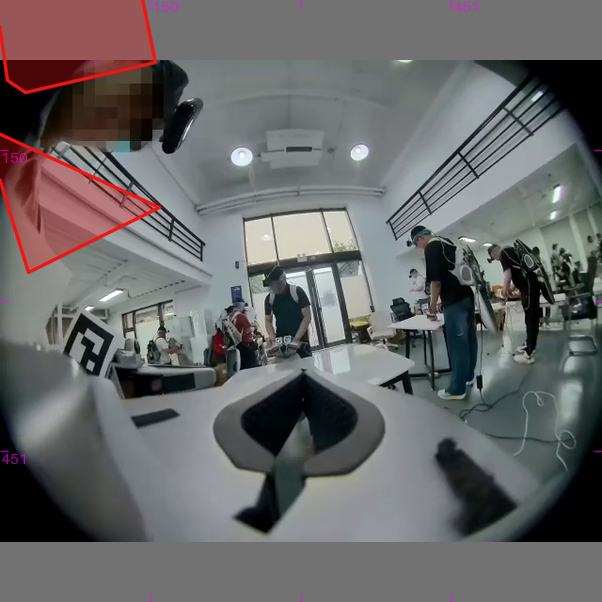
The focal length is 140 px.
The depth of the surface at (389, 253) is 4.26 m.
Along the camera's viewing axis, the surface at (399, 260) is 4.25 m out.
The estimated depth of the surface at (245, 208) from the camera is 4.08 m.
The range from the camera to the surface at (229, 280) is 3.75 m.
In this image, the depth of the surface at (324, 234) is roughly 4.50 m.
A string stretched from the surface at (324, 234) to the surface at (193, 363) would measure 5.46 m.
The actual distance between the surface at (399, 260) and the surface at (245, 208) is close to 5.53 m.
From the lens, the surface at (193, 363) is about 2.96 m away.
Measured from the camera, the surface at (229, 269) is 3.79 m away.
